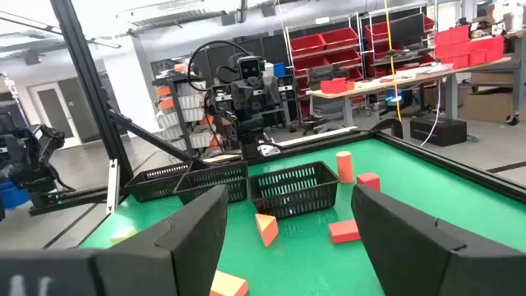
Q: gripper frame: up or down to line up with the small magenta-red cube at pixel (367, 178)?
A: down
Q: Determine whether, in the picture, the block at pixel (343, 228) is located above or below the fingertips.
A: below
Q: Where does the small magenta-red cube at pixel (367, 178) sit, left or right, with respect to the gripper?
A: right
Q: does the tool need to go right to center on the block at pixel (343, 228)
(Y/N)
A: Y
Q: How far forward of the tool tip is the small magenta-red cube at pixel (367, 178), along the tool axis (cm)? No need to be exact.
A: 32 cm
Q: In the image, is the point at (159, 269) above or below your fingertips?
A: below
